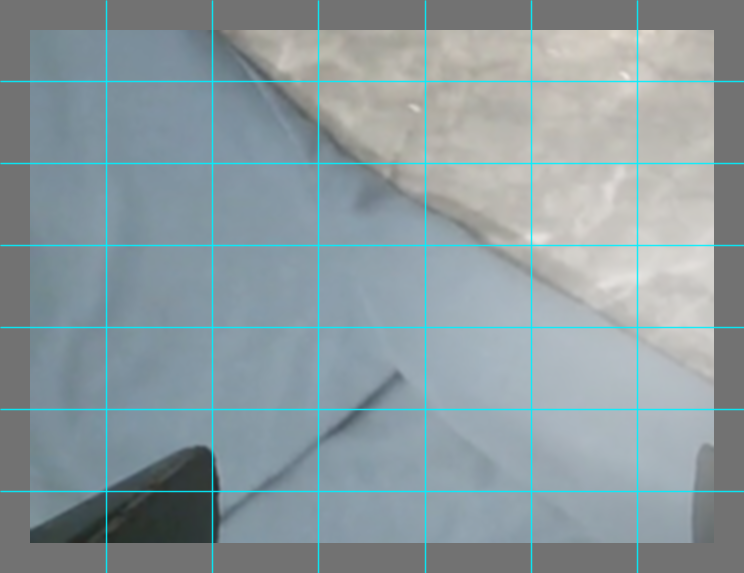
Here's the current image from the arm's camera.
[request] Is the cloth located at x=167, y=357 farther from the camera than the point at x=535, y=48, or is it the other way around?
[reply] The cloth located at x=167, y=357.
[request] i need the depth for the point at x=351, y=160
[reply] Approximately 247 millimetres.
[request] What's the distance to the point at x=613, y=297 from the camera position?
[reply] Approximately 233 millimetres.
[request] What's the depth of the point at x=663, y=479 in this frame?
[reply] Approximately 225 millimetres.
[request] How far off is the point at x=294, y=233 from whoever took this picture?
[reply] Approximately 251 millimetres.
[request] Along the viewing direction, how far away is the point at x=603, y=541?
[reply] Approximately 235 millimetres.
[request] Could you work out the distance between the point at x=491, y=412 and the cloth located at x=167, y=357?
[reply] Approximately 92 millimetres.
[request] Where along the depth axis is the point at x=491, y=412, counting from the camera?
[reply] Approximately 243 millimetres.
